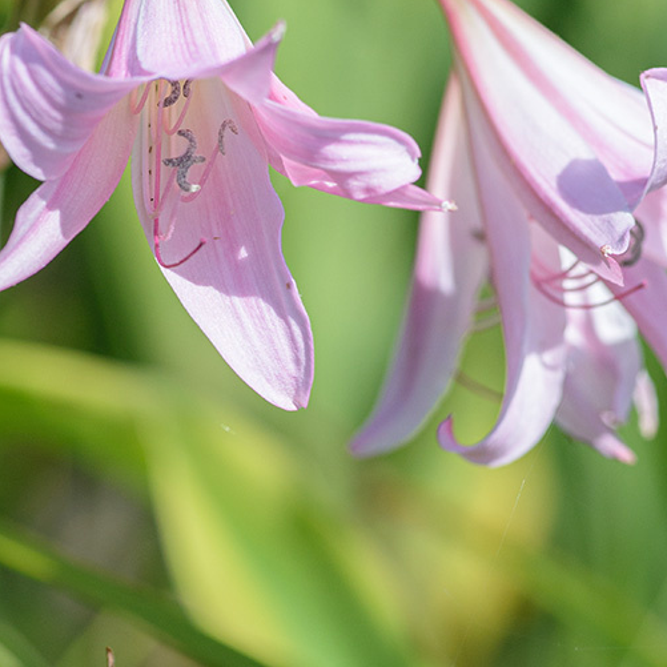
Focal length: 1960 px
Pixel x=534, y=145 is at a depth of 370 mm.
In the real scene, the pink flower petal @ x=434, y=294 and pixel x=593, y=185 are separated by 56 mm, point to point.
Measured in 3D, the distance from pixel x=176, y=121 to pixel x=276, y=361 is 75 mm.
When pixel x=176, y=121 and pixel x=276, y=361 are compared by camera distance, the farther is pixel x=176, y=121.
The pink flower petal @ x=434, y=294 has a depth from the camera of 402 mm.
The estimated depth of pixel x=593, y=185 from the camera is 359 mm.
